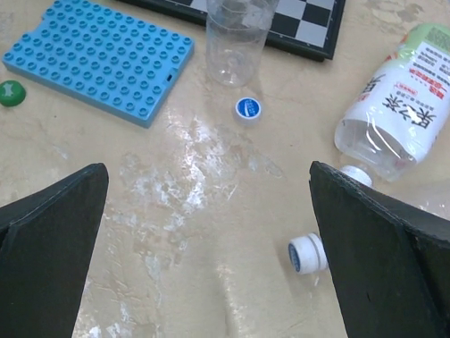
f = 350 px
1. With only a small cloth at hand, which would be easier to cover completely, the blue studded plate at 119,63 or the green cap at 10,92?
the green cap
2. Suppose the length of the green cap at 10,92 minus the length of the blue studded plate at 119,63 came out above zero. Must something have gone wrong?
yes
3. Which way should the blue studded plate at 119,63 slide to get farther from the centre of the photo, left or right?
left
